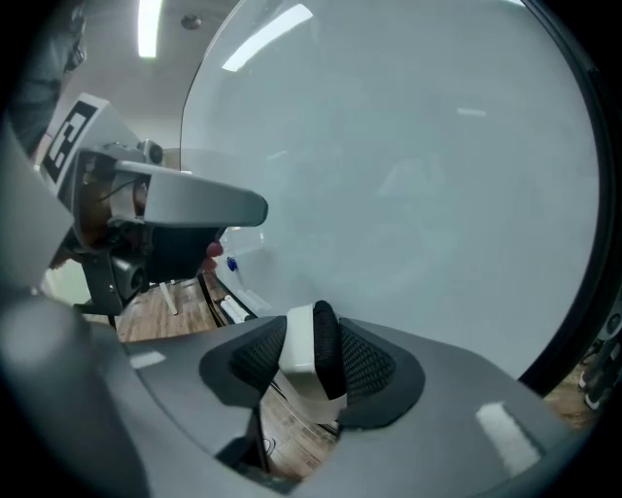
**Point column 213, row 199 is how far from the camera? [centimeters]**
about 7.7cm

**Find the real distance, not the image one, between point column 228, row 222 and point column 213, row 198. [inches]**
about 0.7in

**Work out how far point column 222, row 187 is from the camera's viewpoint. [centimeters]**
about 8.0cm

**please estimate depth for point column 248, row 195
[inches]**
about 3.7in

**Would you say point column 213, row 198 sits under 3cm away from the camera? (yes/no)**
no

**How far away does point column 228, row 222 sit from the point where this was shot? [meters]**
about 0.085m

